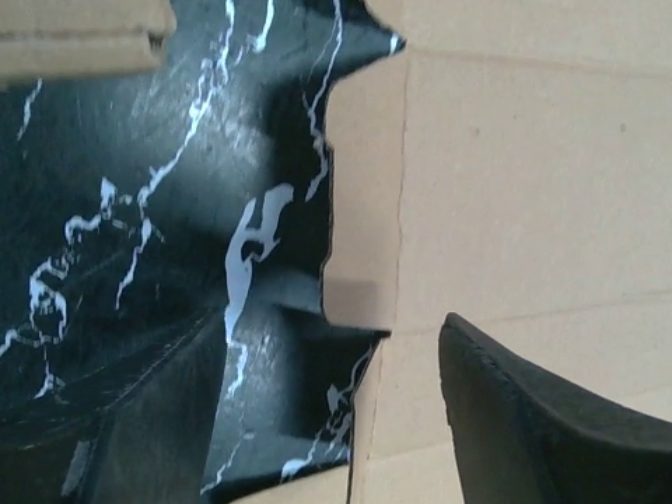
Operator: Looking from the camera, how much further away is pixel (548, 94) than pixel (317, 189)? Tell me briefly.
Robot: Just about 2.8 centimetres.
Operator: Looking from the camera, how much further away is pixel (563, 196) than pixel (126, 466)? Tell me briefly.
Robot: Just about 12.5 centimetres.
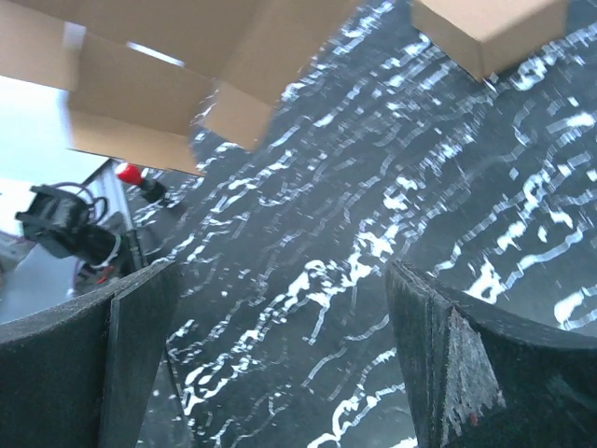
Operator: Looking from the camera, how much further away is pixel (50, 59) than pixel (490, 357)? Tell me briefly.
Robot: Just about 11.3 centimetres.
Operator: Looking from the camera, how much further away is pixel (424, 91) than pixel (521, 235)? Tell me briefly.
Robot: Just about 14.6 centimetres.
